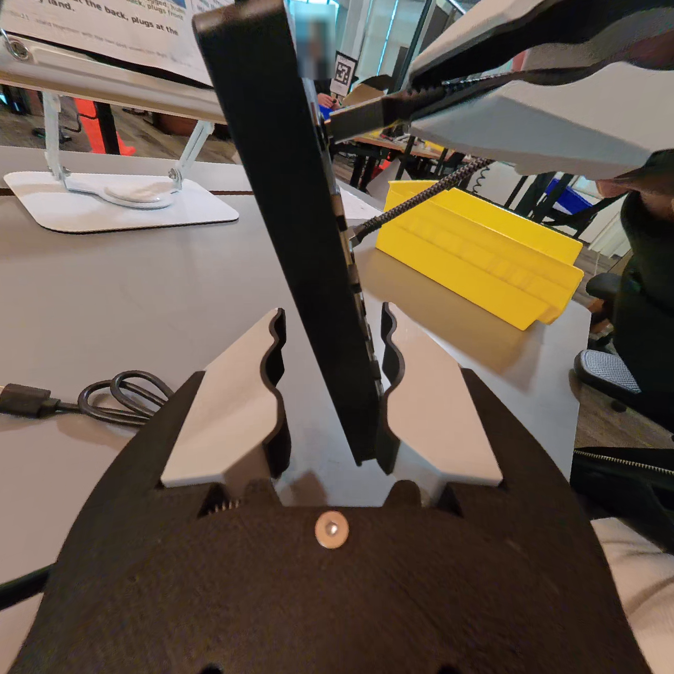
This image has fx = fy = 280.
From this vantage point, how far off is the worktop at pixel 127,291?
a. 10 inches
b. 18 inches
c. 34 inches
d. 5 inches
a
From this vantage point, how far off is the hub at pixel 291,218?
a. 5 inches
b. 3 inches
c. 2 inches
b
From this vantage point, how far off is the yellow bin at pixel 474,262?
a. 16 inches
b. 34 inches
a
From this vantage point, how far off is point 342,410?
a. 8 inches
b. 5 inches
b
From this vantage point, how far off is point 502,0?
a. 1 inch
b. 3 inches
b
